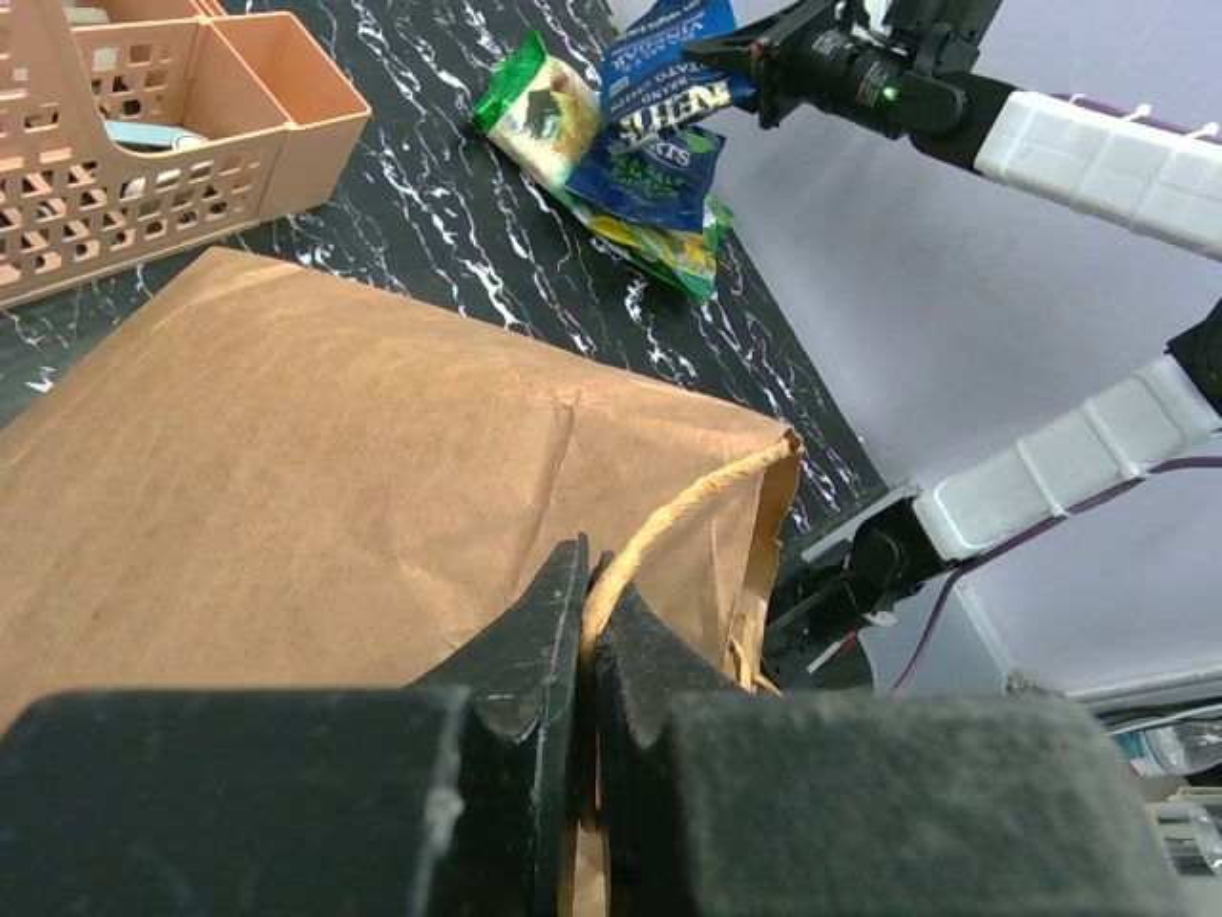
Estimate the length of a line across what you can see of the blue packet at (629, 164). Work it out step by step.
True size ~ 13.0 cm
Edge pixels: (586, 154), (710, 185)
Apparent size = sqrt((710 - 586)**2 + (185 - 154)**2) = 128 px
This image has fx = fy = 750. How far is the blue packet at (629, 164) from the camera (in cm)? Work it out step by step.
Depth = focal length * true size / apparent size = 750 * 13.0 / 128 = 76.2 cm
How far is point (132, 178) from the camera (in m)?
0.376
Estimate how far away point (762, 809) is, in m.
0.030
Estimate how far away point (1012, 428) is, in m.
0.774
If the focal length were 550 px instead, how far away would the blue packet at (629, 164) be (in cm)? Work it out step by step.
Depth = focal length * true size / apparent size = 550 * 13.0 / 128 = 55.9 cm
